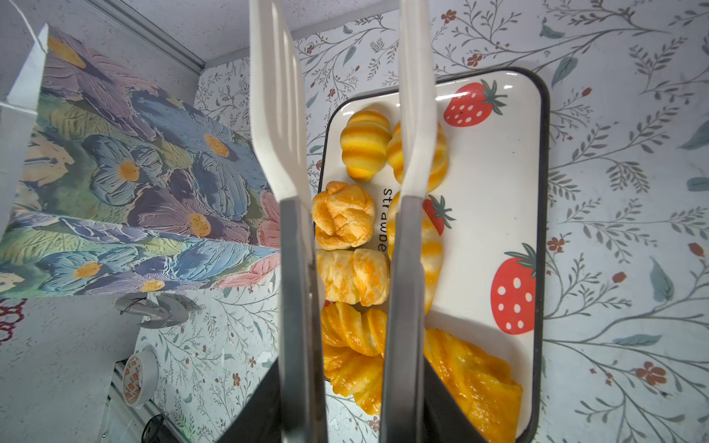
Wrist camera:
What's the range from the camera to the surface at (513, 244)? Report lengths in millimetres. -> 247
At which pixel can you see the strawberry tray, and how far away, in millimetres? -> (498, 172), 264 millimeters
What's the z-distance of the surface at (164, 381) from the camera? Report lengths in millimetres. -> 494
